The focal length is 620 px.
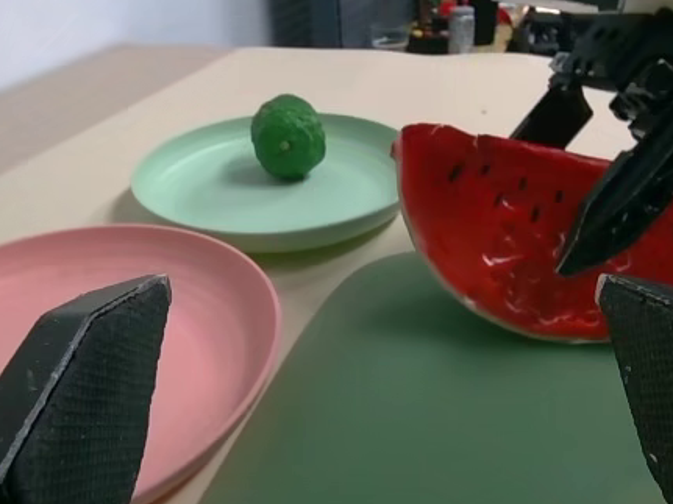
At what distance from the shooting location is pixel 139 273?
334mm

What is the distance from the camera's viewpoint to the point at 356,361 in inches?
10.71

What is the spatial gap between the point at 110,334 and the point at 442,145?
21.7 cm

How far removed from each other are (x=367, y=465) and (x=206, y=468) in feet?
0.194

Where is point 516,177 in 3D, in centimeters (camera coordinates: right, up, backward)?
(7.8, 3.3, -26.9)

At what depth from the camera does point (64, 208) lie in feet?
1.393

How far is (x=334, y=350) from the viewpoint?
0.280 meters

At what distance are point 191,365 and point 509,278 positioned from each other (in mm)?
148

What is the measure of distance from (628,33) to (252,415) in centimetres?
21.6

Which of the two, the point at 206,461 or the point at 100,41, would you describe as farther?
the point at 100,41

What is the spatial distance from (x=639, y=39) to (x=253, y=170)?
0.282m

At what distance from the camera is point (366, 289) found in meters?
0.320

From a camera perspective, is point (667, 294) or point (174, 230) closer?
point (667, 294)

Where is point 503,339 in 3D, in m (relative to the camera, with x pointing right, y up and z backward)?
(0.076, -0.040, -0.280)

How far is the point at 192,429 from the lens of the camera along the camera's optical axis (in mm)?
237

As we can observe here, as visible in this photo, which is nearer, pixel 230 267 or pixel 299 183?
pixel 230 267

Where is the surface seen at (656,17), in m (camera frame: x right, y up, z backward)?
(0.123, 0.090, -0.234)

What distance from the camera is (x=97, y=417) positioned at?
0.073 meters

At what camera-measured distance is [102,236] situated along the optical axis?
13.79 inches

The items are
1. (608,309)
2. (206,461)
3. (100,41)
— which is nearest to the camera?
(608,309)

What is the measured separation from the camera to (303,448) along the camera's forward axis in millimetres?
232

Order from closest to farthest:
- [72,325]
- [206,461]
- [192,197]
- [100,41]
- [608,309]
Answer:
[72,325]
[608,309]
[206,461]
[192,197]
[100,41]
